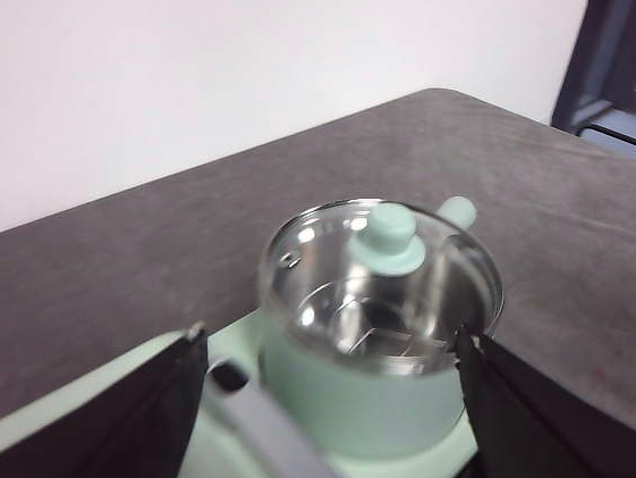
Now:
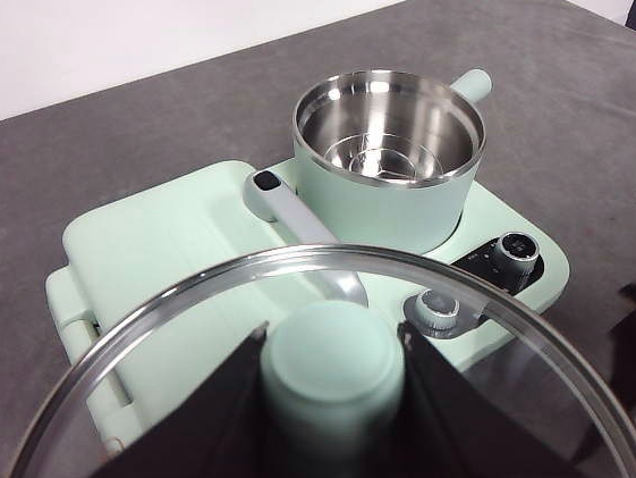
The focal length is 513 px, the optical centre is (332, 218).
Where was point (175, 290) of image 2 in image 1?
out of view
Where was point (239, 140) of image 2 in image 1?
[179, 284]
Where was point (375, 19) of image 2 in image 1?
[322, 134]
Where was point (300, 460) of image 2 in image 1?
moved
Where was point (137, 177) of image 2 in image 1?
[47, 347]
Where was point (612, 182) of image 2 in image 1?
[605, 307]
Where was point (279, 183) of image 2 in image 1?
[245, 381]
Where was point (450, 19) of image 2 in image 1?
[398, 132]
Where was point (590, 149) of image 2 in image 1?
[571, 268]
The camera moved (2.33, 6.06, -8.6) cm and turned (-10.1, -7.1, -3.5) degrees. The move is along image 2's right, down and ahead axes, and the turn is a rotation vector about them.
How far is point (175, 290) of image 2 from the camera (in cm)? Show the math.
In image 1: out of view, so can't triangulate
Estimated depth ≈ 15.5 cm
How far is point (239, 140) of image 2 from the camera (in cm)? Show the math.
In image 1: (179, 284)
Lens distortion: small
Without the rotation = (179, 284) rotated by (10.1, 7.1, 3.5) degrees = (246, 185)
Shift in y = 185 − 140 = 45 px
Pixels from centre = 185 − 218 = -33 px
Depth = (focal length × move down − pixels from centre × move ahead) / shift = (513 × 6.06 − (-33) × (-8.6)) / 45 = (3108.78 − 283.8) / 45 = 2824.98 / 45 = 62.8 cm
